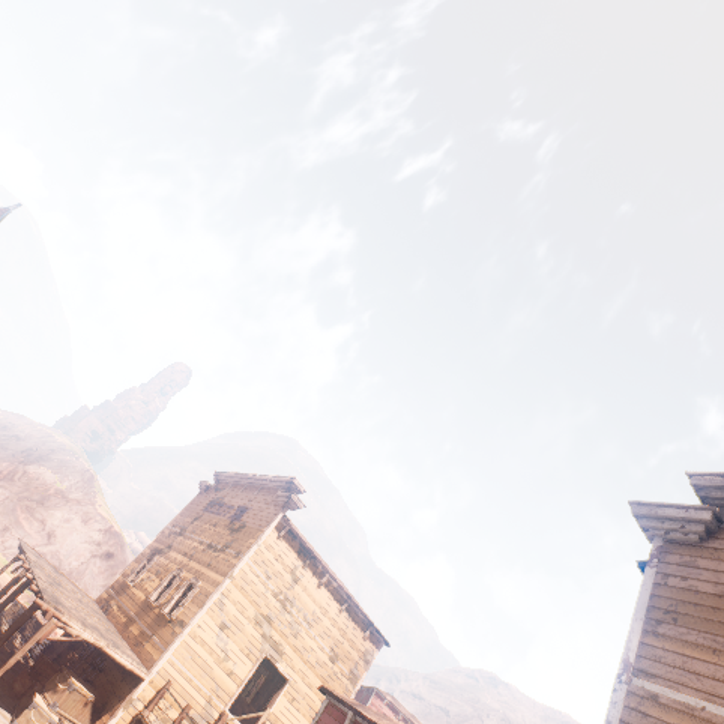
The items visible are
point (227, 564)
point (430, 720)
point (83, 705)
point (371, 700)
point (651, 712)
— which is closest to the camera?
point (651, 712)

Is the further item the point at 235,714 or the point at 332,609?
the point at 235,714

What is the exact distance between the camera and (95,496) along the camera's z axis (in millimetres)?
60892

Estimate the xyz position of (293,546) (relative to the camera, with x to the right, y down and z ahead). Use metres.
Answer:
(-3.05, 7.71, 20.34)

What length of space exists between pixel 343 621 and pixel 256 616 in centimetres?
432

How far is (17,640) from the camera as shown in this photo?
22.1m

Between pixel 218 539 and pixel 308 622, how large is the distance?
520 cm

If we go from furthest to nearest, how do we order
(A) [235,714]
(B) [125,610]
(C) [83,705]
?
1. (A) [235,714]
2. (B) [125,610]
3. (C) [83,705]

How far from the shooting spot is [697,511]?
9.05 metres

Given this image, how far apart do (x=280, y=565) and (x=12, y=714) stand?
9612mm

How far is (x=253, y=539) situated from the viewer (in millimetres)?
19692

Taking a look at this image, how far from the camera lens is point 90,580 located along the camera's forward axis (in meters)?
51.4

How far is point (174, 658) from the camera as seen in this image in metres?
16.7

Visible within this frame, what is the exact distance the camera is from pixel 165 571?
2185 centimetres

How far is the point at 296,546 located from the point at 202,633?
477cm

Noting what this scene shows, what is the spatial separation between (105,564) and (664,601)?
61390mm

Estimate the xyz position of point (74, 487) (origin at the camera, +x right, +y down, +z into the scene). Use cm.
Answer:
(-3829, 1653, 6060)

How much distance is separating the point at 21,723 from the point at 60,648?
903 centimetres

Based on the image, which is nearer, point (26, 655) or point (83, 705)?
point (83, 705)

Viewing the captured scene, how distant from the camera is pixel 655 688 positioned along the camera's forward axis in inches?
297

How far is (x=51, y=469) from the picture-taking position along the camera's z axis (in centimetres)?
6208

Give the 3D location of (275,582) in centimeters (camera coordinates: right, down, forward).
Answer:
(-366, 889, 1957)

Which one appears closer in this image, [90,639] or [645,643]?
[645,643]
